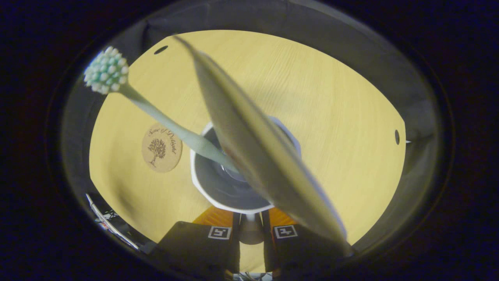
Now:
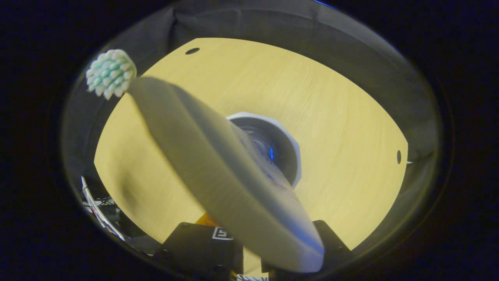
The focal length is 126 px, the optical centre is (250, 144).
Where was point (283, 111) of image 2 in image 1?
[257, 96]
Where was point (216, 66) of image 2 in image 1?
[184, 59]
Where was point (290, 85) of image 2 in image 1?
[263, 66]
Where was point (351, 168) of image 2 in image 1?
[346, 153]
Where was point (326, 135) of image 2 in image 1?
[312, 117]
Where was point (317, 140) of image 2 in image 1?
[301, 124]
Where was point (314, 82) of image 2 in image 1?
[292, 61]
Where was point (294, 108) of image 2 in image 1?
[270, 90]
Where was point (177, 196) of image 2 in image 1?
[163, 201]
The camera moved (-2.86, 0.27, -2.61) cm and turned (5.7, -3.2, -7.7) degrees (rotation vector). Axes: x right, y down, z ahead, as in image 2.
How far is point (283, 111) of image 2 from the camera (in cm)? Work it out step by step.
Same point in image 1: (257, 96)
Lens distortion: too large to triangulate
Depth ≈ 21.8 cm
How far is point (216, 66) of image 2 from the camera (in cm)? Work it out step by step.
Same point in image 1: (184, 59)
Lens distortion: too large to triangulate
Depth ≈ 25.2 cm
